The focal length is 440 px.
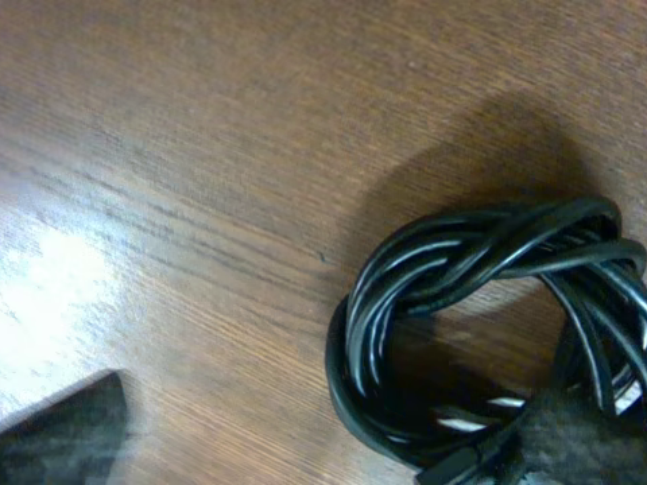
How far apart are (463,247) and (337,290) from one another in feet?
0.19

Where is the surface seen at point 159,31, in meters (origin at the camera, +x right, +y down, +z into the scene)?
(-0.058, -0.075, 0.157)

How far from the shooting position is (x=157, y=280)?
18.7 centimetres

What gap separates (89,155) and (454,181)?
14.2 cm

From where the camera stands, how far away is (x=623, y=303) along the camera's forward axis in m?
0.12

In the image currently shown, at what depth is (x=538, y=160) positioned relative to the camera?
0.457ft

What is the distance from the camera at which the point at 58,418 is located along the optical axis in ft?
0.24

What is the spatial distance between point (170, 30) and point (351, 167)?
0.08 meters

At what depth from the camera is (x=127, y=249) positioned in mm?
186

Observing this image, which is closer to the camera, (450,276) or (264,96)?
(450,276)

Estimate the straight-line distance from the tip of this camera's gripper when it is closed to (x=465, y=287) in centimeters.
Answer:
5.4

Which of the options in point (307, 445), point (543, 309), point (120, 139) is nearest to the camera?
point (543, 309)

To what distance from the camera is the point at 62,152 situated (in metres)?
0.18

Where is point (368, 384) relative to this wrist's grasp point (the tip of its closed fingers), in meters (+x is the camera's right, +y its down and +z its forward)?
(0.012, 0.014, 0.051)

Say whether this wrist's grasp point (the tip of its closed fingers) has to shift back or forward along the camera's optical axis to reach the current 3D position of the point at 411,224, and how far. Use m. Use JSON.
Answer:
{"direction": "forward", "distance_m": 0.040}

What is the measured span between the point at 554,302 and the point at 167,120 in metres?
0.16

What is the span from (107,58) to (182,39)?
3.2 centimetres

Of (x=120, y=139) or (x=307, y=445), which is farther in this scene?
(x=307, y=445)

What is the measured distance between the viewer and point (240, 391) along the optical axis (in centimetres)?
19.3

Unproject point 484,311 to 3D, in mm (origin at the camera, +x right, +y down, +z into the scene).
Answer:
(59, 25, 157)

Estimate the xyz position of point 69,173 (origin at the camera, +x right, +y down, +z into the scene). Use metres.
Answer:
(-0.104, -0.028, 0.182)

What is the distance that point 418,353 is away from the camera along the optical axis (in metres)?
0.17

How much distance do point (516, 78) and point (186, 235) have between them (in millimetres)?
132

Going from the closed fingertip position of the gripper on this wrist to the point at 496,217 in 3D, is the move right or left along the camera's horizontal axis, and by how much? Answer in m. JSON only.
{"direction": "right", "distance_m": 0.048}

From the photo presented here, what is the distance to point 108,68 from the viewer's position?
166 millimetres

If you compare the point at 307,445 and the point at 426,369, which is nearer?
the point at 426,369

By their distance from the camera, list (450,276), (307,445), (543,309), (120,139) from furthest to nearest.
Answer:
(307,445) → (120,139) → (543,309) → (450,276)
